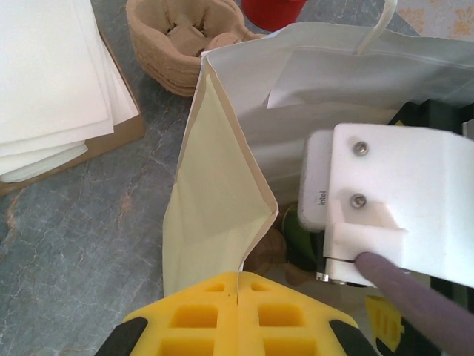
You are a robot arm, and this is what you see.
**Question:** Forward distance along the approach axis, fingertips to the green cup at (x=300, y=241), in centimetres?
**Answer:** About 16.2 cm along the axis.

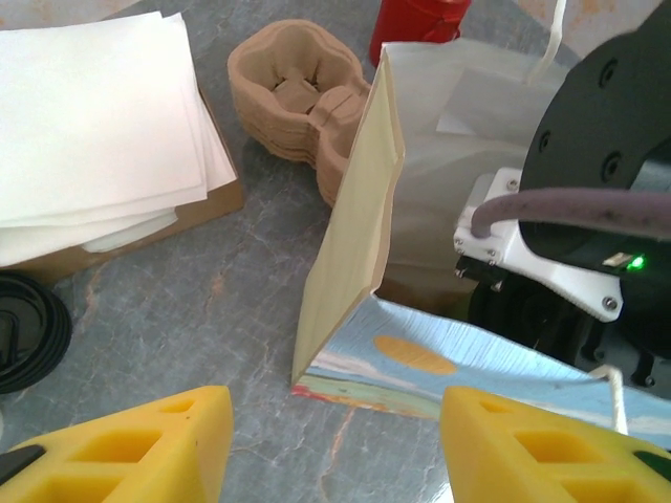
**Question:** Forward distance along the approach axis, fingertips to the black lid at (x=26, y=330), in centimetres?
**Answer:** About 19.1 cm along the axis.

